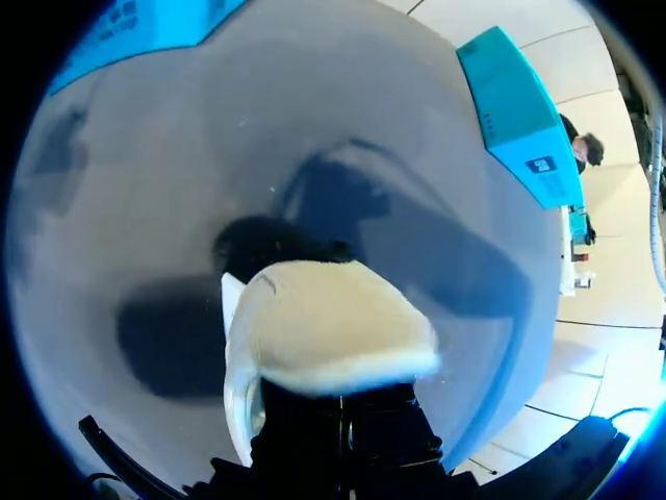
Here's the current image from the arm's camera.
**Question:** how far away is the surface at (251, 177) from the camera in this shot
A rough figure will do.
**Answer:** 14 centimetres.

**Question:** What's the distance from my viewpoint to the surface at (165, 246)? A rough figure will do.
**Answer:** Somewhere near 11 centimetres.

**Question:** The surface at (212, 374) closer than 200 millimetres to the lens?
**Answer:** yes

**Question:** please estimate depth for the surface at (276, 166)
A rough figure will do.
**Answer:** It's roughly 14 centimetres from the lens.

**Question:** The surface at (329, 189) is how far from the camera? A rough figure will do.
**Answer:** It's roughly 16 centimetres from the lens.

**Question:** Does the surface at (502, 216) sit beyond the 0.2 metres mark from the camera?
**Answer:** yes

